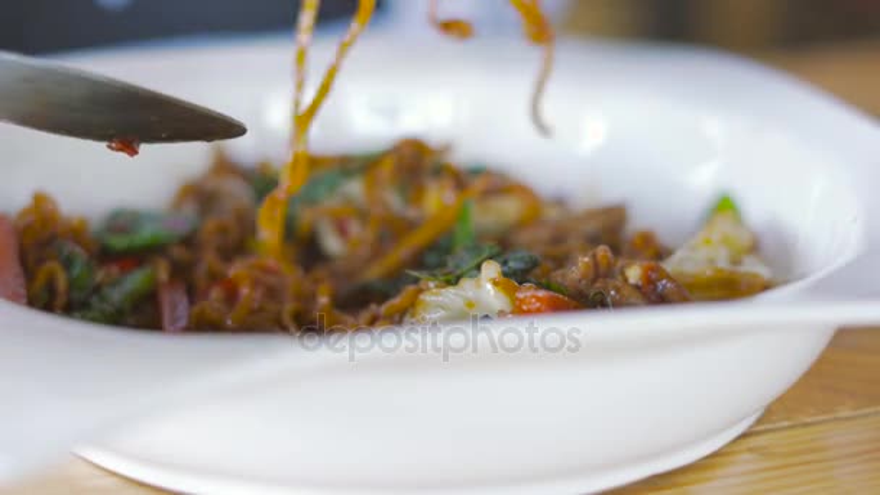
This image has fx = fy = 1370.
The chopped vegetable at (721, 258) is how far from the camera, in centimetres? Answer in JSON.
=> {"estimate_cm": 40.2}
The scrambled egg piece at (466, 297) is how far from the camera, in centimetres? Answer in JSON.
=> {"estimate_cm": 34.9}
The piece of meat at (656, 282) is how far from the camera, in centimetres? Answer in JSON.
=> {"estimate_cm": 35.4}
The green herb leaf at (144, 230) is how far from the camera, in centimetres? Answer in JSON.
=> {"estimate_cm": 44.4}
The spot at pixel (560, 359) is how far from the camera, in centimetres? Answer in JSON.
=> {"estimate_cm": 28.4}
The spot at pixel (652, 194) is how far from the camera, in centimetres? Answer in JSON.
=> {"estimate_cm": 48.7}
